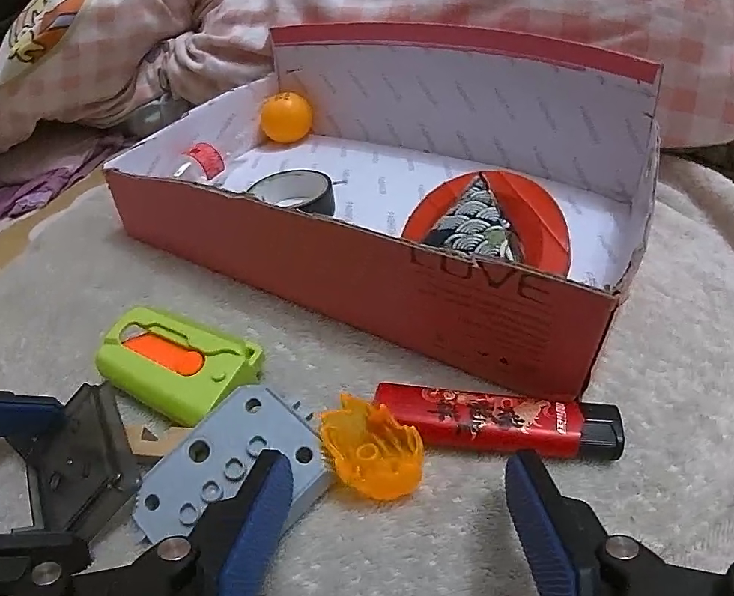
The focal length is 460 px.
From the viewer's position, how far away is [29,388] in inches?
7.04

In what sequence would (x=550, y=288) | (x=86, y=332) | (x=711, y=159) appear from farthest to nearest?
(x=711, y=159)
(x=86, y=332)
(x=550, y=288)

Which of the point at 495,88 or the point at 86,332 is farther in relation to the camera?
the point at 495,88

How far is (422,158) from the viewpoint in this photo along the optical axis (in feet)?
0.974

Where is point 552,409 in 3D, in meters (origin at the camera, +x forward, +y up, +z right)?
(0.133, -0.035, 0.058)

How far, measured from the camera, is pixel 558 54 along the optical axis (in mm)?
213

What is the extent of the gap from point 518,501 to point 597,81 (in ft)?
0.720

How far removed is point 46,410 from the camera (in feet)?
0.483

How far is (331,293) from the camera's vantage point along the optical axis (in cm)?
17.8

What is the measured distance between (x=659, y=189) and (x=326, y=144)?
236 mm

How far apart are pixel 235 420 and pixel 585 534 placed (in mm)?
106

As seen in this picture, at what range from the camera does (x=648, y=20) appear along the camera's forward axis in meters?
0.200

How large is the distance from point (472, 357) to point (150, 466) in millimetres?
117

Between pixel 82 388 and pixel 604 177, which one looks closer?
pixel 82 388

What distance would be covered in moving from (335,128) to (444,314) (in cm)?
23.6

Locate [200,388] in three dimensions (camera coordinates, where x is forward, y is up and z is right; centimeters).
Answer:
(14.9, -3.0, -5.8)

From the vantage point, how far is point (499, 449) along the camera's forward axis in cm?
13.2

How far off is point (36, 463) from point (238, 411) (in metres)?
0.093

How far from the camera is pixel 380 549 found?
116 millimetres

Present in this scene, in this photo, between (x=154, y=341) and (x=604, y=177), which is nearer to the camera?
(x=154, y=341)

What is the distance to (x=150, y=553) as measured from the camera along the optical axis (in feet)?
0.228

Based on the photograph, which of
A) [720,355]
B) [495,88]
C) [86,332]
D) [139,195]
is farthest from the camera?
[495,88]

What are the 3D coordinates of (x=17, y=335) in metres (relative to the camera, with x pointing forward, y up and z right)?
(0.210, -0.016, -0.204)
